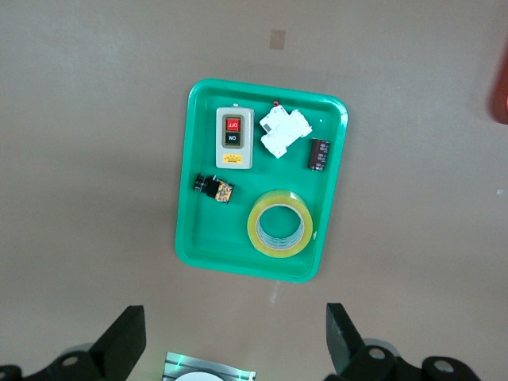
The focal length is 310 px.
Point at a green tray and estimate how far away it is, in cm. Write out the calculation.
Position in the image: (214, 238)
Edge pixels: (244, 273), (271, 87)
Size in pixels = sqrt((271 - 244)^2 + (273 - 87)^2) = 188 px
Actual size: about 33.0 cm
Depth = focal length * actual size / size in pixels = 310 * 33.0 / 188 = 54.4 cm
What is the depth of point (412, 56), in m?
0.496
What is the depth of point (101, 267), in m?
0.613
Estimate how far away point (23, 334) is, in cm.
66.0
